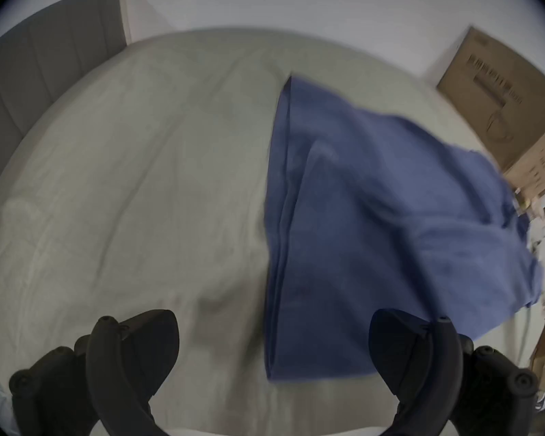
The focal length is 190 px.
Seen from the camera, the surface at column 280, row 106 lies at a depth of 208mm.
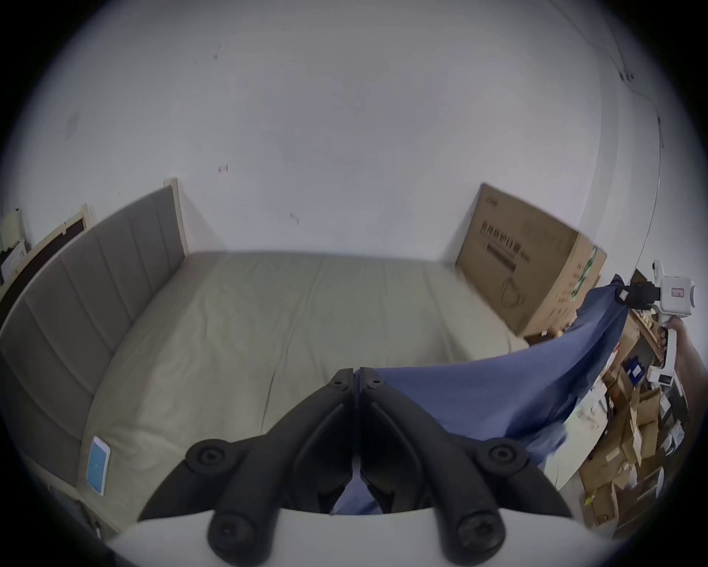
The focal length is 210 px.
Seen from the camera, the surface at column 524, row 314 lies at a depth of 664mm.
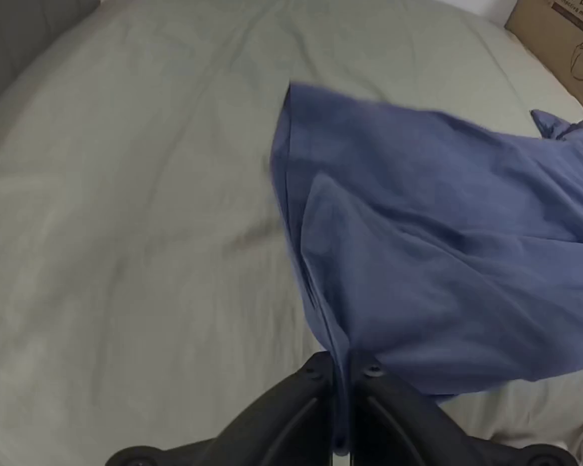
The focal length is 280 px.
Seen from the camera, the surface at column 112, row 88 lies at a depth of 320mm.
